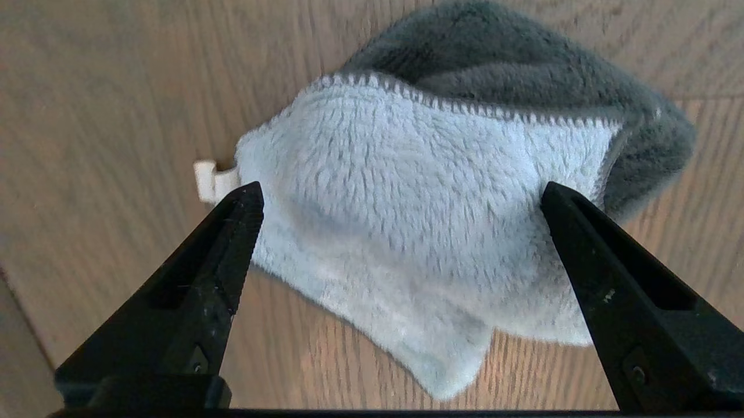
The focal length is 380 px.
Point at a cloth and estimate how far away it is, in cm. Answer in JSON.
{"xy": [407, 232], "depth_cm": 11.1}
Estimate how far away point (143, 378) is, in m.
0.058
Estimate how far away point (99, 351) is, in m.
0.062
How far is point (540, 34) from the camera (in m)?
0.129
